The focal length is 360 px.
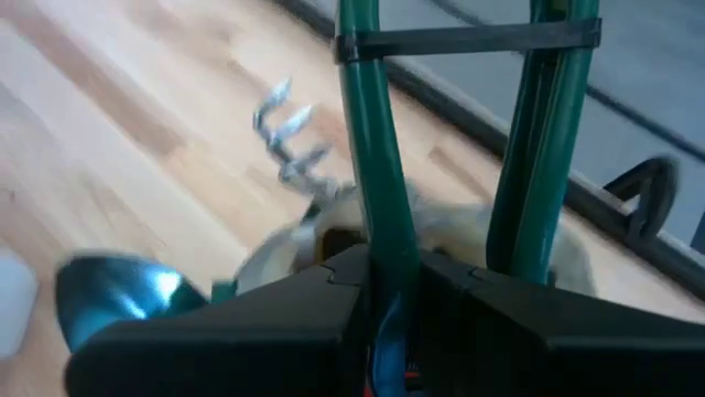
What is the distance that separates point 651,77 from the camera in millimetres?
1788

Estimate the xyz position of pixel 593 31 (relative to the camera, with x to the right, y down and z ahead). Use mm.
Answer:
(56, -39, 83)

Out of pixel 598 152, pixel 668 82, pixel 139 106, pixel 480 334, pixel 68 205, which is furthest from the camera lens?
pixel 668 82

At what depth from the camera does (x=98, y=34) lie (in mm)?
390

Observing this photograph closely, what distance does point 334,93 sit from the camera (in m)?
0.39

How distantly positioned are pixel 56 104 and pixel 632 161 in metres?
1.89

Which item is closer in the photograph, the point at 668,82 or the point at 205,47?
the point at 205,47

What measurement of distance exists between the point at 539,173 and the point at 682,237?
176.6cm

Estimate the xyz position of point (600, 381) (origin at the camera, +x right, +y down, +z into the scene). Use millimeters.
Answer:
(27, 20, 39)

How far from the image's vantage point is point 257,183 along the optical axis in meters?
0.33

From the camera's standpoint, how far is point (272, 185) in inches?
12.90

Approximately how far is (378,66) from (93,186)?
0.33 m

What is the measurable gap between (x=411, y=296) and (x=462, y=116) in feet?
1.06

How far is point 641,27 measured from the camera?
197.6cm

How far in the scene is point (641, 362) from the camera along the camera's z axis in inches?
1.49

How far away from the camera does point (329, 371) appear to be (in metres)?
0.04

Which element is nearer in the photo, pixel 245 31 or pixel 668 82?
pixel 245 31

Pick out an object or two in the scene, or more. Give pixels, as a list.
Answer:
- shiny trowel blade (111, 298)
